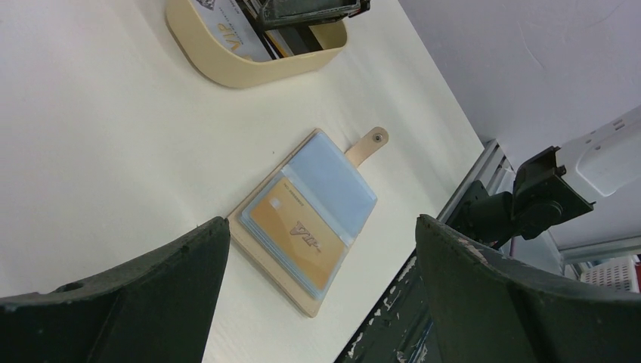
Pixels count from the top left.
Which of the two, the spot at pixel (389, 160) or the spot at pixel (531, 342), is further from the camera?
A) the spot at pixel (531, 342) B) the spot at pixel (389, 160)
B) the spot at pixel (389, 160)

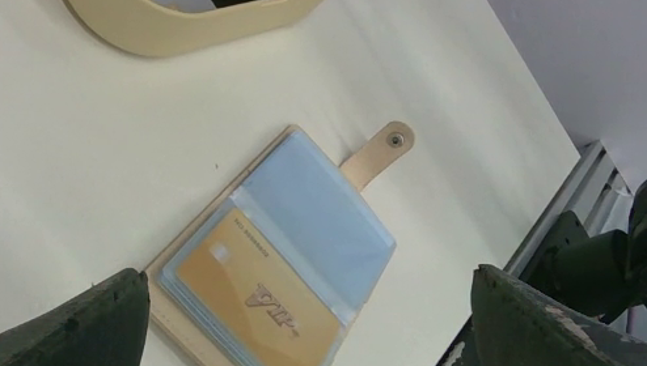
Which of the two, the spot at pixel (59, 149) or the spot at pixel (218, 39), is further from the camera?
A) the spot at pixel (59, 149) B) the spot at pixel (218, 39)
B) the spot at pixel (218, 39)

